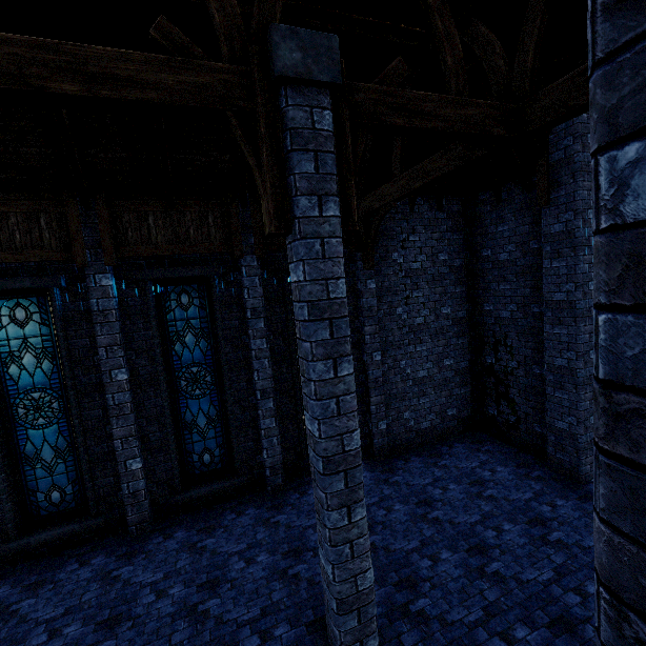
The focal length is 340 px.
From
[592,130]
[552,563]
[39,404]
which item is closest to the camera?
[592,130]

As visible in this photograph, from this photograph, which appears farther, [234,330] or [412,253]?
[412,253]

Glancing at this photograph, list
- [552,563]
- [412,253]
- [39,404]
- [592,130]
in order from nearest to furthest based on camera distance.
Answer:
[592,130], [552,563], [39,404], [412,253]

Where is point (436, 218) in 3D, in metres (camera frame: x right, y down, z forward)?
(3.21, -2.98, 9.54)

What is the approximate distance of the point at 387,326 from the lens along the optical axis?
30.2ft

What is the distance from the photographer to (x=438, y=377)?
32.6 feet

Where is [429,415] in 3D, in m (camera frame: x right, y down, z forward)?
(3.16, 2.72, 9.92)

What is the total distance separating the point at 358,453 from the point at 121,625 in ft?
16.7

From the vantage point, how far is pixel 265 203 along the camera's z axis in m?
3.28

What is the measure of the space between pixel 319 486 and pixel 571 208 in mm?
7441

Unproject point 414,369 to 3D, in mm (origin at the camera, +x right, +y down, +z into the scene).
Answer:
(2608, 1334, 9613)

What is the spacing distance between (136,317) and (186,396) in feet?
6.94

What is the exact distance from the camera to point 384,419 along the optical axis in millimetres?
9290

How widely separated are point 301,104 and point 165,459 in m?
7.57

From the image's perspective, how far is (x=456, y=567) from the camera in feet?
18.7

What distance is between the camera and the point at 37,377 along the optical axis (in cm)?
689

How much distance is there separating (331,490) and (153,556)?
5.41 meters

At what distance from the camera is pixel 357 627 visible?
377 centimetres

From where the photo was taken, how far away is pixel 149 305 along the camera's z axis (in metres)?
7.20

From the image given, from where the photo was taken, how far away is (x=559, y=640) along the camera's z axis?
4.42 meters

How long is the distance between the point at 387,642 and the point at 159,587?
3.97 metres

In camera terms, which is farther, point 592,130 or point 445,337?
point 445,337
